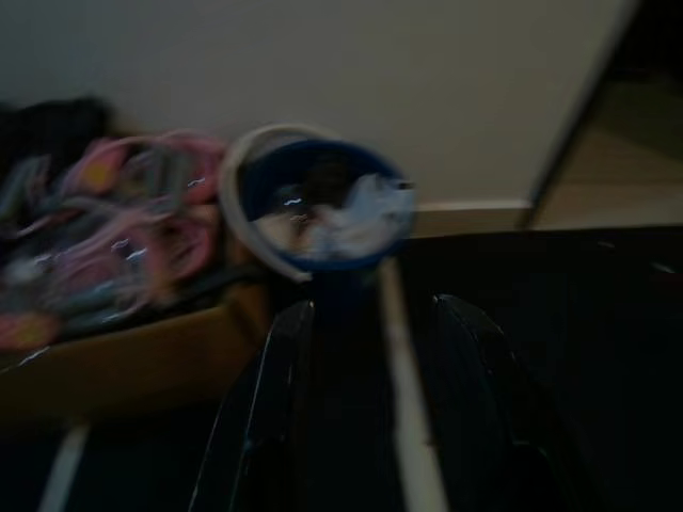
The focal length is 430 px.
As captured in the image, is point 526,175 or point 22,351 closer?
point 22,351

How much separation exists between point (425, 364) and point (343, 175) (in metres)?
0.41

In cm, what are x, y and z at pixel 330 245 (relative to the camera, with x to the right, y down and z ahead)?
(-2.0, -0.6, 75.2)

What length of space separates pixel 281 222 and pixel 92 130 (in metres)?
0.36

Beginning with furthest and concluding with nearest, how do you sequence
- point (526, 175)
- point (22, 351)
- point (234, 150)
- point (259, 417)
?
point (526, 175) → point (234, 150) → point (22, 351) → point (259, 417)

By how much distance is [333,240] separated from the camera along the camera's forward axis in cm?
75.4

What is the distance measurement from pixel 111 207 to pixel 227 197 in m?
0.17

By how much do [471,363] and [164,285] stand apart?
594 millimetres

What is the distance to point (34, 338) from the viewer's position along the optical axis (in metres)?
0.56

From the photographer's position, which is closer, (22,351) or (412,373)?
(22,351)

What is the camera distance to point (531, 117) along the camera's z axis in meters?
0.87

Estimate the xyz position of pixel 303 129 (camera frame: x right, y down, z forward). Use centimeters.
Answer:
(-7.4, -23.0, 83.8)

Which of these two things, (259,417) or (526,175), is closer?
(259,417)

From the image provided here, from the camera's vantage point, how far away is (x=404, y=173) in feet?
3.13

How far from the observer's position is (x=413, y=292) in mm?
978

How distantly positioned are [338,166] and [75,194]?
0.43m

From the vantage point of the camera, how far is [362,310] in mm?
954

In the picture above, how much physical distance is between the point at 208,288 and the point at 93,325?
156mm

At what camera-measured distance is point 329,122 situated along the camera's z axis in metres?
0.84

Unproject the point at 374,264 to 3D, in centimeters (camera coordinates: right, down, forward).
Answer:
(5.3, 2.4, 71.9)

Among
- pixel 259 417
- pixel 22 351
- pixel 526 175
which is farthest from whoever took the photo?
pixel 526 175

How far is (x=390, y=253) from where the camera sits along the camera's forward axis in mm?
727

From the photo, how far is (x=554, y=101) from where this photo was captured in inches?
33.22
